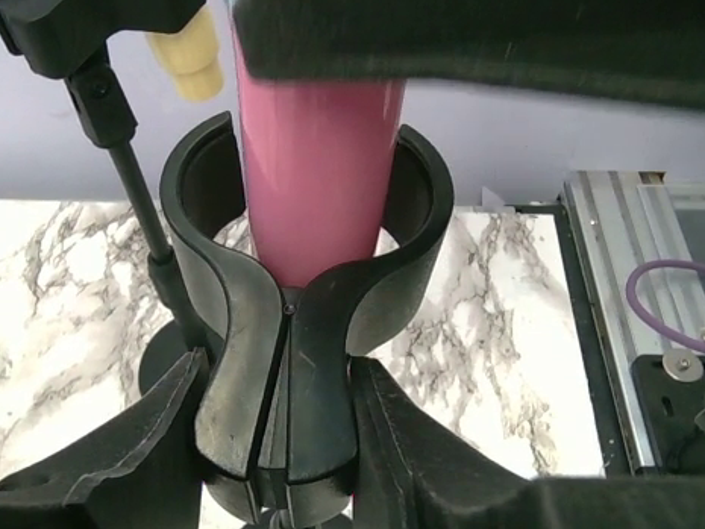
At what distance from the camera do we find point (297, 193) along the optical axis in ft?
0.396

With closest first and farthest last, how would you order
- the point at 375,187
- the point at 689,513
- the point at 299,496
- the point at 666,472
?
the point at 689,513 < the point at 299,496 < the point at 375,187 < the point at 666,472

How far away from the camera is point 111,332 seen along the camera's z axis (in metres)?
0.488

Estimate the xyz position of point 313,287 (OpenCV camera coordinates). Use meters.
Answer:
(-0.009, 0.005, 0.129)

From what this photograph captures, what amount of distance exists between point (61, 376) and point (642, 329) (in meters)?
0.476

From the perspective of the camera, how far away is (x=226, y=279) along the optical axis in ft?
0.427

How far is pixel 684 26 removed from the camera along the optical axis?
65 millimetres

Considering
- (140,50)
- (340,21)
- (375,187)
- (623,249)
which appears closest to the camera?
(340,21)

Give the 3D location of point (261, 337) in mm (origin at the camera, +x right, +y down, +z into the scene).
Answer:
(-19, 15, 122)

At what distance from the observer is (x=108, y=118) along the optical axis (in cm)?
26.0

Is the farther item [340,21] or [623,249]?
[623,249]

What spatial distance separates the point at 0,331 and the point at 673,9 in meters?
0.546

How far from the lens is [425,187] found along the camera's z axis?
15.3 cm

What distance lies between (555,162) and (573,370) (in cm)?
21.7

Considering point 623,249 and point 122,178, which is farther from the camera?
point 623,249

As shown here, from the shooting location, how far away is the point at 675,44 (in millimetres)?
66

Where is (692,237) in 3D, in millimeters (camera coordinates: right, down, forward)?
(310, -24, 563)

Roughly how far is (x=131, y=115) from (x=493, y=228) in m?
0.378

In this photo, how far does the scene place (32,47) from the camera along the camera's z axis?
0.697ft

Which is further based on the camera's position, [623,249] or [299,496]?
[623,249]

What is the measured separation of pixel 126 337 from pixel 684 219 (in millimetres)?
519

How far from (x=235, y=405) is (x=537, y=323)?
429mm

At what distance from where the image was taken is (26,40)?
0.211m
